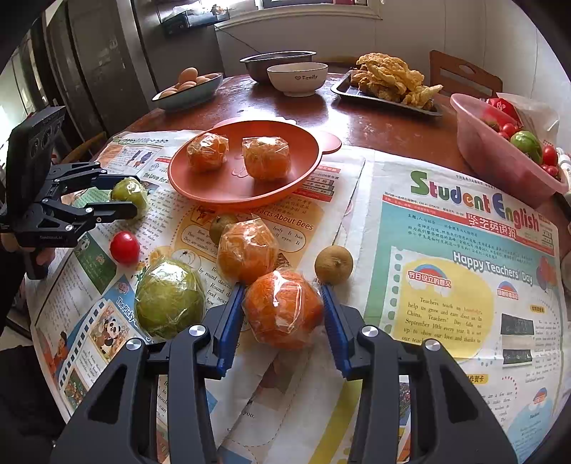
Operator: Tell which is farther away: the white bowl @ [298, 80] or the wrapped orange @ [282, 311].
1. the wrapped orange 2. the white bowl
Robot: 2
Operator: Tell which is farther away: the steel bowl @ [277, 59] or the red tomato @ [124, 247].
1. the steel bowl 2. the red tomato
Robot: 1
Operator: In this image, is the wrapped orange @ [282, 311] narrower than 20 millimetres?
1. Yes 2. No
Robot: 2
